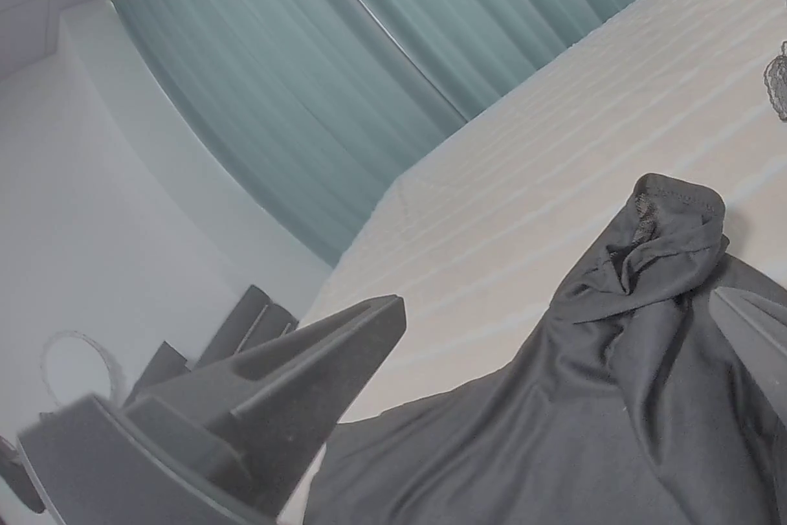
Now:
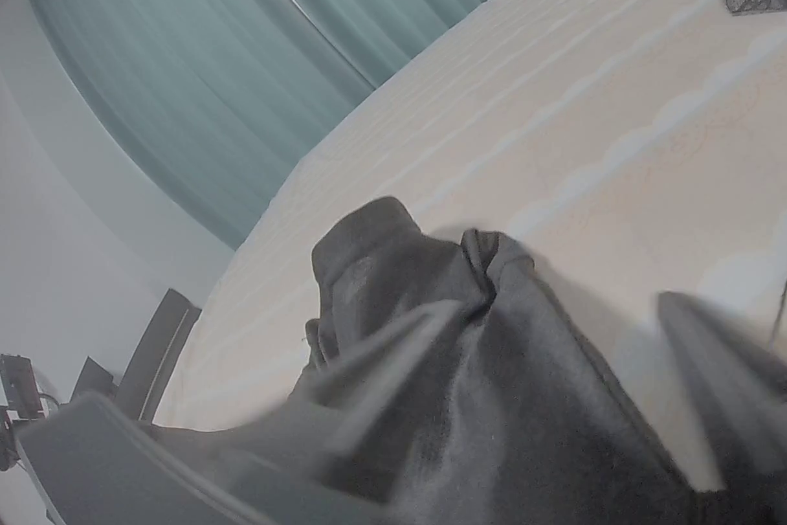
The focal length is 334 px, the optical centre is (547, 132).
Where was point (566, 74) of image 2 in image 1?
[673, 148]
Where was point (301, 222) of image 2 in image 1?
[434, 239]
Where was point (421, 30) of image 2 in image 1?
[509, 69]
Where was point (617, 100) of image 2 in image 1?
[711, 174]
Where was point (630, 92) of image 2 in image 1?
[719, 170]
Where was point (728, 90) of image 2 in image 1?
[774, 176]
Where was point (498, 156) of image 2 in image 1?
hidden
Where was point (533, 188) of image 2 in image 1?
hidden
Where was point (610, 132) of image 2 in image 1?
hidden
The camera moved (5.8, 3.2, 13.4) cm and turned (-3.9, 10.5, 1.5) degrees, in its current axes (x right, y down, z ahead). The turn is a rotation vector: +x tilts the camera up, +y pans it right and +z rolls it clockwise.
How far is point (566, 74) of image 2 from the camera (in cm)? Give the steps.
Same point in image 1: (673, 148)
Lens distortion: small
Without the rotation = (673, 148) rotated by (3.9, -10.5, -1.5) degrees = (607, 123)
Shift in y = 123 − 74 = 49 px
Pixels from centre = 123 − 132 = -9 px
Depth = (focal length × move down − pixels from centre × move ahead) / shift = (334 × 3.2 − (-9) × 13.4) / 49 = (1068.8 − (-120.6)) / 49 = 1189.4 / 49 = 24.3 cm
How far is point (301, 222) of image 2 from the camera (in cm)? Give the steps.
Same point in image 1: (434, 239)
Lens distortion: too large to triangulate
Estimated depth ≈ 42.9 cm
